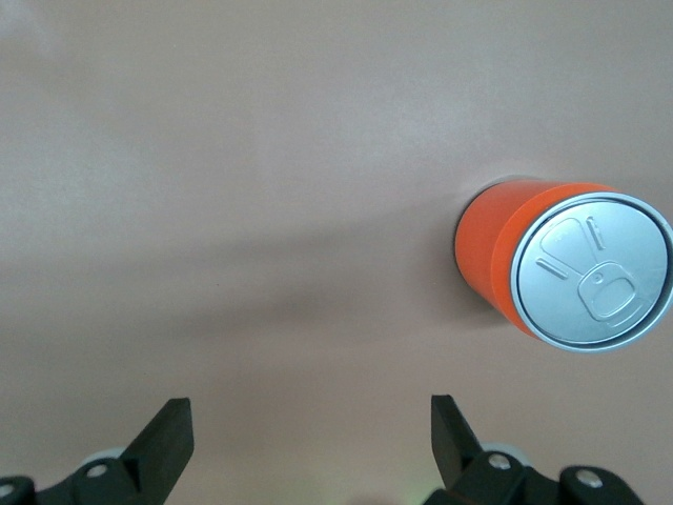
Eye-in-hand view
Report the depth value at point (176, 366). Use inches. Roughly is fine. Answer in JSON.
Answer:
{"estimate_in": 27}
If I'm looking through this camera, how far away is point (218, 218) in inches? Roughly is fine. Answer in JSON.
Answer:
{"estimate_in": 24}
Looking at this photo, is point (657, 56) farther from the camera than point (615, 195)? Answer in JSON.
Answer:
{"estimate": true}
